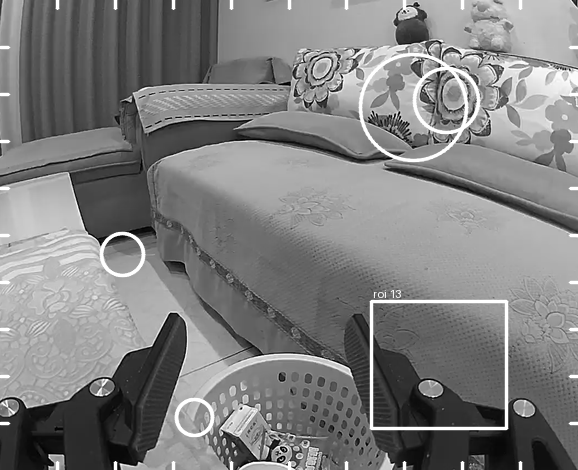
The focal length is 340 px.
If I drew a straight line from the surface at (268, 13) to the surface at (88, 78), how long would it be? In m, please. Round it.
1.3 metres

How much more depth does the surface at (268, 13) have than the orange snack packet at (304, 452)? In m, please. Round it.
1.4 metres

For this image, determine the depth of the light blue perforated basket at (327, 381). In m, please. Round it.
0.5 metres

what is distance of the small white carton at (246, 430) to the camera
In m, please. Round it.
0.4 metres

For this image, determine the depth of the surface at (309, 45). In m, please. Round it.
1.6 metres

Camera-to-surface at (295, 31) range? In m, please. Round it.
1.7 metres

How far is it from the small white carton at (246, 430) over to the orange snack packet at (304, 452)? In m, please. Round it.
0.1 metres

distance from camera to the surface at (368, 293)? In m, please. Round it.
0.5 metres

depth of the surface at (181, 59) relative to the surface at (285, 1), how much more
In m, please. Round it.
0.5 metres

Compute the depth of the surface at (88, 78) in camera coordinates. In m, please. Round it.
1.8 metres

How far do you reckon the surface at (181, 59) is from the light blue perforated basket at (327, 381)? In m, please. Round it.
2.5 metres

